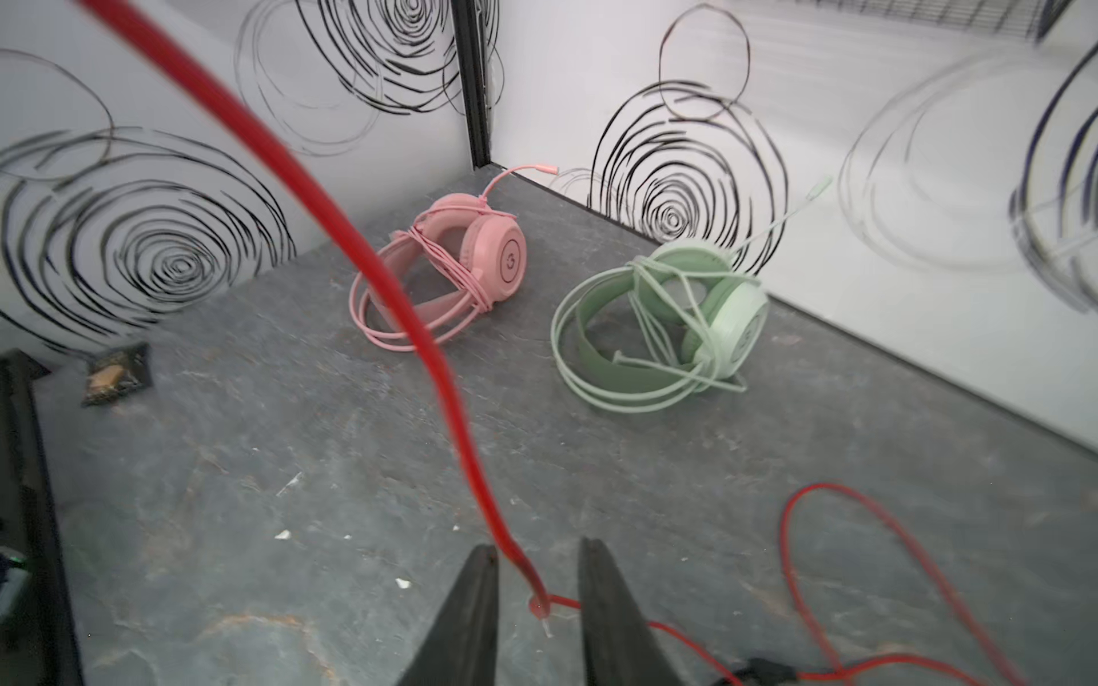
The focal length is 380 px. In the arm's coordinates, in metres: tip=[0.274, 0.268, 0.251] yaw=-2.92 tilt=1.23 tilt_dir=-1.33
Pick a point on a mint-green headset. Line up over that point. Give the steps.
Mint-green headset: pixel (684, 287)
Where the gripper would land: (547, 673)
Gap right in the image: about 0.155 m
Gap up in the image: about 0.291 m
Image right, in the arm's axes = (cos(yaw), sin(yaw)) = (cos(-2.92), sin(-2.92)) = (-0.976, -0.220)
Image up, in the arm's axes = (-sin(yaw), cos(yaw)) = (0.220, -0.976)
Move = gap right * image right + gap up * image up = 0.155 * (-0.976, -0.220) + 0.291 * (0.220, -0.976) = (-0.087, -0.318) m
New position = tip + move = (0.274, 0.268) + (-0.087, -0.318) = (0.187, -0.050) m
Length of the move = sqrt((-0.087)^2 + (-0.318)^2) = 0.330 m
Lined up before moving (within 0.02 m)? 0.330 >= 0.02, so no
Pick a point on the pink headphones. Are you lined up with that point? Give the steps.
Pink headphones: pixel (486, 272)
Where the gripper would land: (547, 673)
Gap right in the image: about -0.062 m
Gap up in the image: about 0.336 m
Image right, in the arm's axes = (cos(yaw), sin(yaw)) = (cos(-2.92), sin(-2.92)) = (-0.976, -0.220)
Image up, in the arm's axes = (-sin(yaw), cos(yaw)) = (0.220, -0.976)
Move = gap right * image right + gap up * image up = -0.062 * (-0.976, -0.220) + 0.336 * (0.220, -0.976) = (0.134, -0.314) m
New position = tip + move = (0.274, 0.268) + (0.134, -0.314) = (0.408, -0.046) m
Length of the move = sqrt(0.134^2 + (-0.314)^2) = 0.341 m
Lined up (within 0.02 m)? 0.341 >= 0.02, so no
